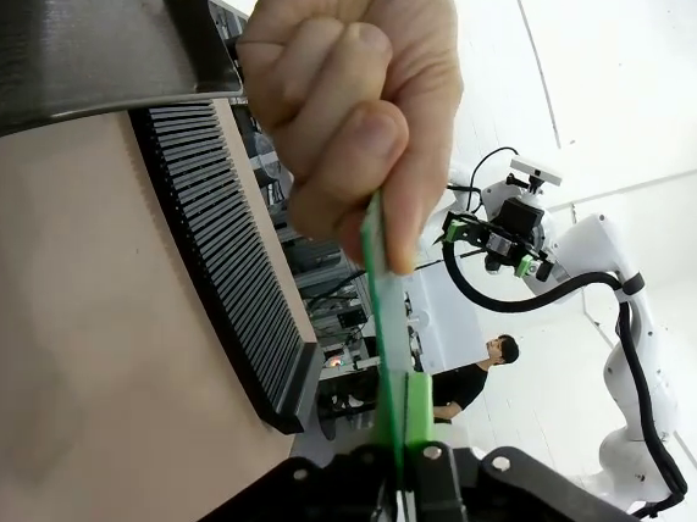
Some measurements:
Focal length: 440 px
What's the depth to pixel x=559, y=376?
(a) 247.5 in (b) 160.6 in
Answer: (b) 160.6 in
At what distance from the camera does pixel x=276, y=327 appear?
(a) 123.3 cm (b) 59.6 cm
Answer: (b) 59.6 cm
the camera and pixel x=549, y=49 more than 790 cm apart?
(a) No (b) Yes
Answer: (a) No
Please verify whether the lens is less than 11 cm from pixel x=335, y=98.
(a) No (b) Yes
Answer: (a) No
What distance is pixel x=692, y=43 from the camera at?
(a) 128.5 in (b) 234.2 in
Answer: (a) 128.5 in
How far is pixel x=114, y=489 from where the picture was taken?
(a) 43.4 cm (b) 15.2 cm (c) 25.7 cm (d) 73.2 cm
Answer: (c) 25.7 cm
